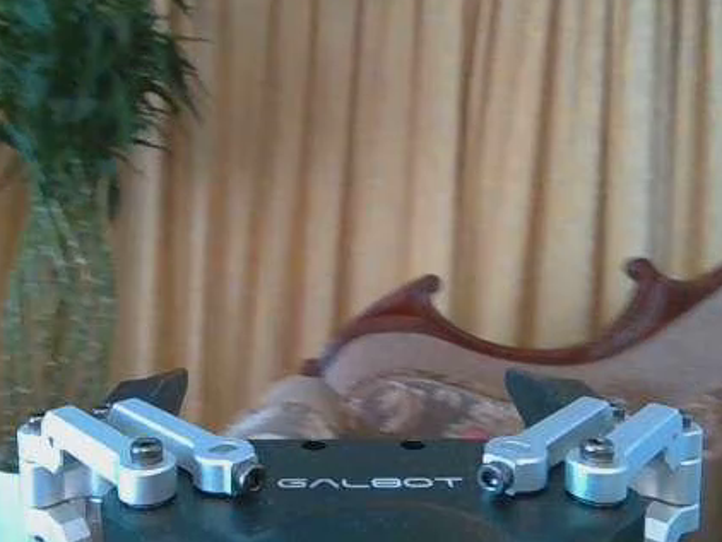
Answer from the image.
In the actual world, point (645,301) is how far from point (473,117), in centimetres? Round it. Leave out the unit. 89
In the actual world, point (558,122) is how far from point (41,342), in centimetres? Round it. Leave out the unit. 181
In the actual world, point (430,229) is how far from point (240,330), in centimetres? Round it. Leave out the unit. 79
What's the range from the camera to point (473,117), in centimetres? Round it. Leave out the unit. 238
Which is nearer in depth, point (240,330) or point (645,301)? point (645,301)
